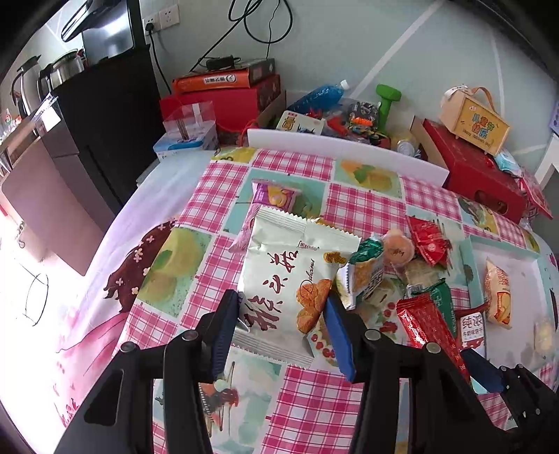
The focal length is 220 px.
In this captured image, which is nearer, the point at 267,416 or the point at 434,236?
the point at 267,416

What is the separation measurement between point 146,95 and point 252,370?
67.5 centimetres

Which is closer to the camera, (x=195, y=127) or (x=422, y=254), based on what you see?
(x=422, y=254)

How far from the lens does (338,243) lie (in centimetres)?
12.0

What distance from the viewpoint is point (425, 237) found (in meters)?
0.212

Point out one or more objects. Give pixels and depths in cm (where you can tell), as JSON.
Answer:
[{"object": "cream snack packet", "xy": [289, 279], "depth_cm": 11.4}, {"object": "pink packet", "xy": [269, 202]}, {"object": "worktop", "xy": [217, 195], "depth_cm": 29.6}]

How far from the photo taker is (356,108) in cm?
46.5

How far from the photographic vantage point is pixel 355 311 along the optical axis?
21.1 cm

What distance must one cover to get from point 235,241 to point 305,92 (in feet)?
1.836

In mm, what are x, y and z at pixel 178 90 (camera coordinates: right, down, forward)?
(-273, -405, 431)

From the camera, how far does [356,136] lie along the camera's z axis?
0.441m

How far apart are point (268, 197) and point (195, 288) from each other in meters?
0.136

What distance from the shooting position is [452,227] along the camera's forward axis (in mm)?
266

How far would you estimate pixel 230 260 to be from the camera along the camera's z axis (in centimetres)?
25.0

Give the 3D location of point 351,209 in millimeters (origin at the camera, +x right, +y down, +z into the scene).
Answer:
(100, -42, 283)

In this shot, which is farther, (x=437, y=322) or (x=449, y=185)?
(x=449, y=185)

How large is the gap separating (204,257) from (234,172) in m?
0.145

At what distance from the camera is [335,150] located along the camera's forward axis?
35.4cm
